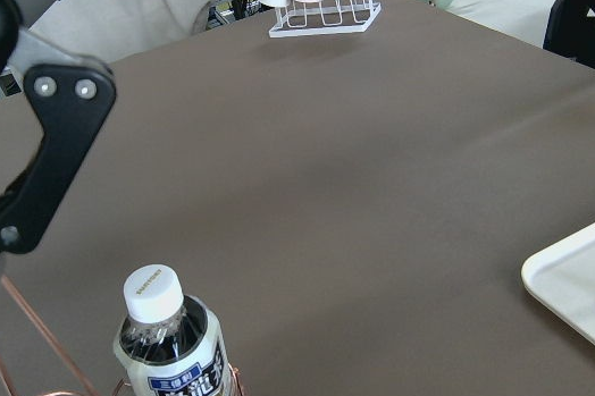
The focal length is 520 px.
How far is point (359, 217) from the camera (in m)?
0.62
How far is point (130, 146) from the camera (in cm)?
91.6
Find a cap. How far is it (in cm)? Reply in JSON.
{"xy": [153, 293], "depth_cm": 29.1}
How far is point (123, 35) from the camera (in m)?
1.91
